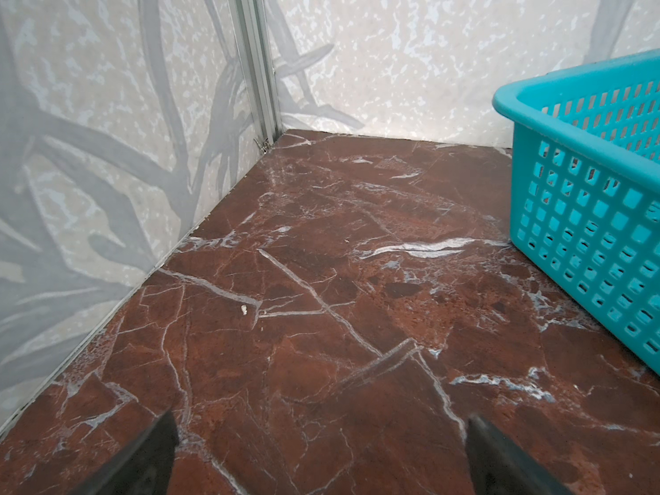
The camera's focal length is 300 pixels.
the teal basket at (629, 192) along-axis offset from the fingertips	3 inches
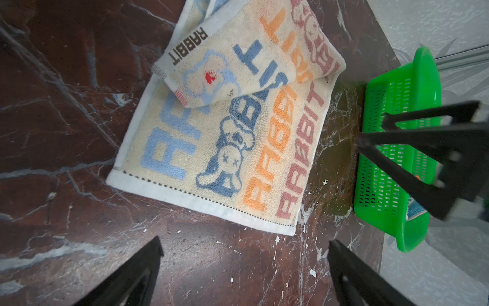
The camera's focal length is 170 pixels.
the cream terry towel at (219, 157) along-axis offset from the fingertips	4 inches
